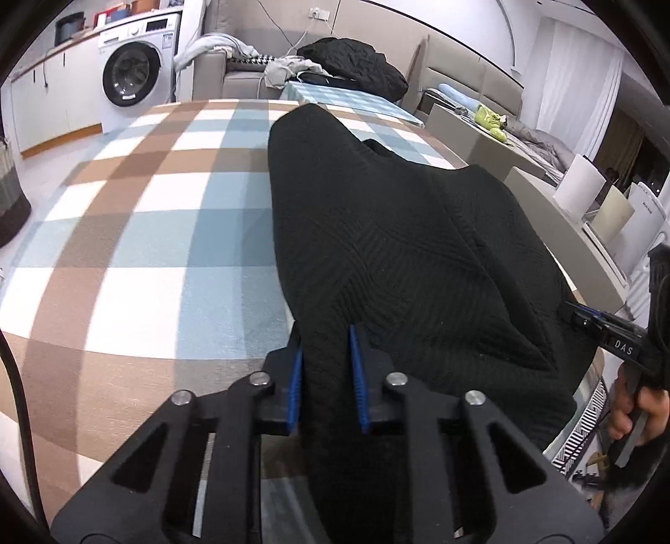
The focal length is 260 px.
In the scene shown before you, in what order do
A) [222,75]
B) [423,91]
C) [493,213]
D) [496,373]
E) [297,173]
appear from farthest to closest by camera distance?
[423,91], [222,75], [493,213], [297,173], [496,373]

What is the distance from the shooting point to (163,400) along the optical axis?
105 mm

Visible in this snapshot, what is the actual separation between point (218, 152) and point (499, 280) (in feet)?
1.131

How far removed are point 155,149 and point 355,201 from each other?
0.944 ft

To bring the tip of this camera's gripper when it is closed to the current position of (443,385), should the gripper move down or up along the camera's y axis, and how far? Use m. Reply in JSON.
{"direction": "down", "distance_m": 0.035}

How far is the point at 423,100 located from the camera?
241.7 cm

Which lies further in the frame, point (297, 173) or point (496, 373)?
point (297, 173)

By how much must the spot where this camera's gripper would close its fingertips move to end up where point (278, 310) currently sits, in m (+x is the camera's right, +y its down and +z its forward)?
(-0.031, -0.006, 0.031)

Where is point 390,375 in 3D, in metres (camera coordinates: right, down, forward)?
(0.021, 0.037, 0.079)

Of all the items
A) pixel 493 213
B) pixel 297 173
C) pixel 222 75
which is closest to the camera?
pixel 297 173

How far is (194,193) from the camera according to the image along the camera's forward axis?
0.221 m

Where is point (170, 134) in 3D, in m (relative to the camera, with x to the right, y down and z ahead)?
(-0.241, -0.202, 0.309)

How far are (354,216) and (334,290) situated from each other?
0.217ft

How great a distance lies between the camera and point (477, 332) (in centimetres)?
15.3

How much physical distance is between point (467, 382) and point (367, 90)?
196.9 centimetres

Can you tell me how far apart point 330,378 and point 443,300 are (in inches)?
3.95

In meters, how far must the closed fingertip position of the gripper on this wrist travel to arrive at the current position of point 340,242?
0.061

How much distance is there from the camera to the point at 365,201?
202 mm

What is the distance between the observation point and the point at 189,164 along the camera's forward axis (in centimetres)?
25.3

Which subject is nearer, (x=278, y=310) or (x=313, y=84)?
(x=278, y=310)

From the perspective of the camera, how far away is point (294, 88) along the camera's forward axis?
1169 millimetres

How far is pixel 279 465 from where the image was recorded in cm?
9.9

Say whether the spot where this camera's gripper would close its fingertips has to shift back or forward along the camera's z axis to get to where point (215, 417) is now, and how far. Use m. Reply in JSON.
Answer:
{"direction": "back", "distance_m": 0.067}

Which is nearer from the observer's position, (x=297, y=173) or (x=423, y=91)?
(x=297, y=173)

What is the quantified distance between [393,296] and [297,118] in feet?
0.747

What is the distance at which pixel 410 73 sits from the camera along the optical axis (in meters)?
2.315

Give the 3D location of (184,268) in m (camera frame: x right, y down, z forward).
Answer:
(-0.101, 0.002, 0.164)
